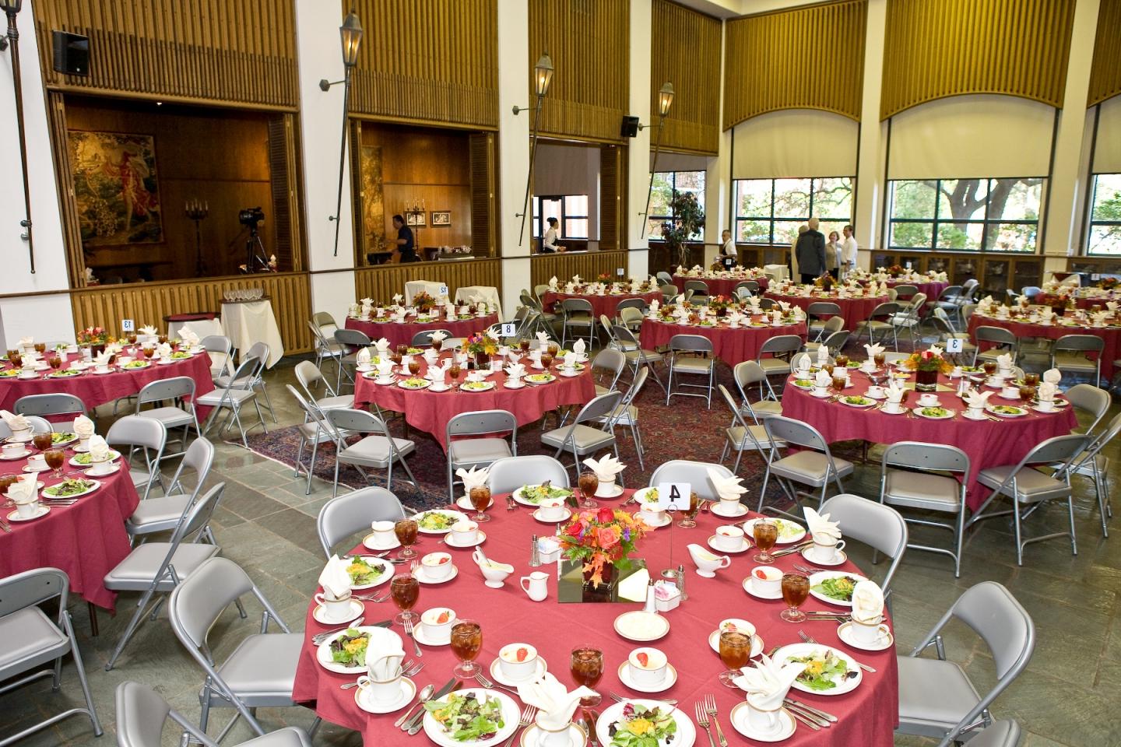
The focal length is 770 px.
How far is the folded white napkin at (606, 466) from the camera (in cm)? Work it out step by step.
Edges: (589, 457), (612, 481)
Physical size ≈ 15.2 cm
Size in the image = sqrt((612 - 589)^2 + (481 - 457)^2) = 33 px
Depth = focal length * physical size / size in the image = 770 * 15.2 / 33 = 354.7 cm
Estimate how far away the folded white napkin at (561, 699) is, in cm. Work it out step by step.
Edges: (585, 686), (544, 730)
Physical size ≈ 15.1 cm
Size in the image = sqrt((585 - 544)^2 + (730 - 686)^2) = 60 px
Depth = focal length * physical size / size in the image = 770 * 15.1 / 60 = 193.8 cm
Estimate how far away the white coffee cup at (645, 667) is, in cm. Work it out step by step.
Edges: (627, 666), (668, 666)
Physical size ≈ 11.8 cm
Size in the image = 668 - 627 = 41 px
Depth = focal length * physical size / size in the image = 770 * 11.8 / 41 = 221.6 cm
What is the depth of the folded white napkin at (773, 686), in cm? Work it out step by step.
Edges: (790, 661), (759, 711)
Physical size ≈ 15.4 cm
Size in the image = sqrt((790 - 759)^2 + (711 - 661)^2) = 59 px
Depth = focal length * physical size / size in the image = 770 * 15.4 / 59 = 201.0 cm
